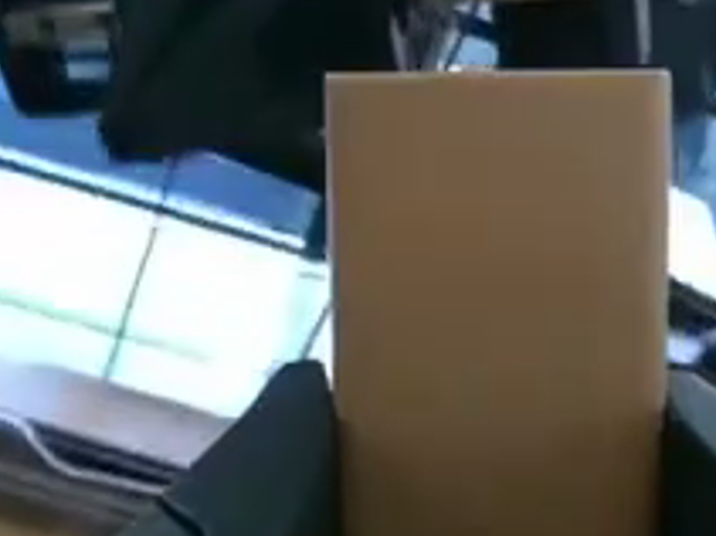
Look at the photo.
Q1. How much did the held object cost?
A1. Can't tell from the photo.

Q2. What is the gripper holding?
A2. It is holding a plain tan-brown rectangular block or box.

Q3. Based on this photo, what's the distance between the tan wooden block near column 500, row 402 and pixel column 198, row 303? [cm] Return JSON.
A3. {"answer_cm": 276}

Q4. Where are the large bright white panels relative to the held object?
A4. They are behind it, to its left.

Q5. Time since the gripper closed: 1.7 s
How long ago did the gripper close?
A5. 1.7 s ago

